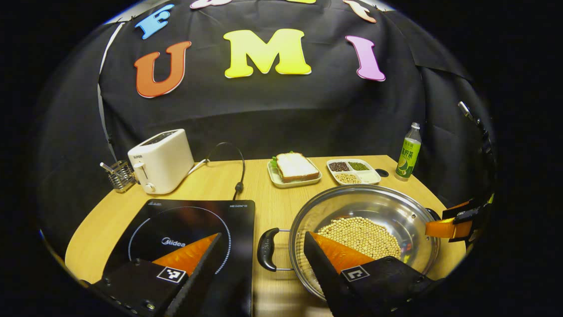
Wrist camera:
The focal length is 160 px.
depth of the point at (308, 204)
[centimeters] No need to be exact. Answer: The camera is 23 centimeters from the point at (308, 204).
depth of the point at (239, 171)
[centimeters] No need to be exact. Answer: The camera is 48 centimeters from the point at (239, 171).
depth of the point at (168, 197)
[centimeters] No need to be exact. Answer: The camera is 33 centimeters from the point at (168, 197).
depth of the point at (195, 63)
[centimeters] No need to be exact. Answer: The camera is 45 centimeters from the point at (195, 63).
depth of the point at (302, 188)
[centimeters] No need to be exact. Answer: The camera is 39 centimeters from the point at (302, 188).
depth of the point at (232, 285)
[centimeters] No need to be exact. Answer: The camera is 12 centimeters from the point at (232, 285).
